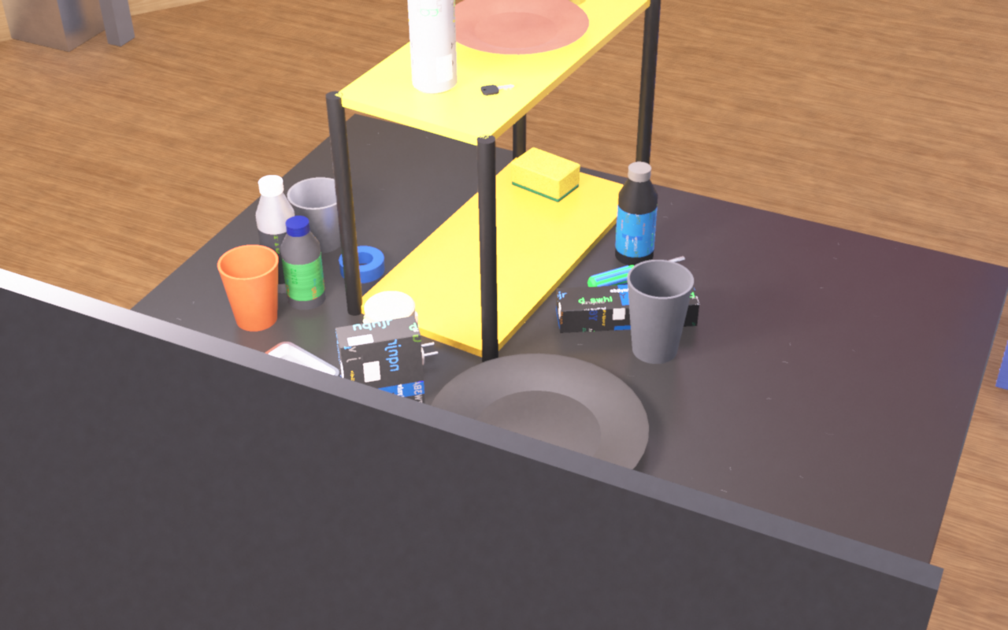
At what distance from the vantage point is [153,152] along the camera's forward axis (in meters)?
3.564

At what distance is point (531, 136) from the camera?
11.858 ft

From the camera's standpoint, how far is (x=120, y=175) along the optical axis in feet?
11.388

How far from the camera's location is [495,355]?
1.628m

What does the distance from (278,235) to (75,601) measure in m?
0.548

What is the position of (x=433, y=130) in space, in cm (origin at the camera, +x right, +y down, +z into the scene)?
(-8.0, -20.9, 148.2)

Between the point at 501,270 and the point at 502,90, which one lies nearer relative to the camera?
the point at 502,90

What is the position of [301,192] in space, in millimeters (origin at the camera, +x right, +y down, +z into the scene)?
(-284, -171, 1832)

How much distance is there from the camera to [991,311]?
171.4cm

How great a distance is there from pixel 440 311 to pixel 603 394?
26.1 cm

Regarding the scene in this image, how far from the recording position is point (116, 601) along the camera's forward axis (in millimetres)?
1321

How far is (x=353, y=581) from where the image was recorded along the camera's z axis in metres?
1.114

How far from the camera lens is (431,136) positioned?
6.844 feet

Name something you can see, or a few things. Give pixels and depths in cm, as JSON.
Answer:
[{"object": "sponge", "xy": [545, 175], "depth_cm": 189.5}, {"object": "plate", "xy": [519, 25], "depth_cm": 166.6}]

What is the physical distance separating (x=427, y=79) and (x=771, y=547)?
2.681ft

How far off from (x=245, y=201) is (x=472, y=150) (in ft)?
4.755

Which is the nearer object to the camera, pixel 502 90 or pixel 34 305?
pixel 34 305

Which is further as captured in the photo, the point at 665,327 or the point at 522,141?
the point at 522,141
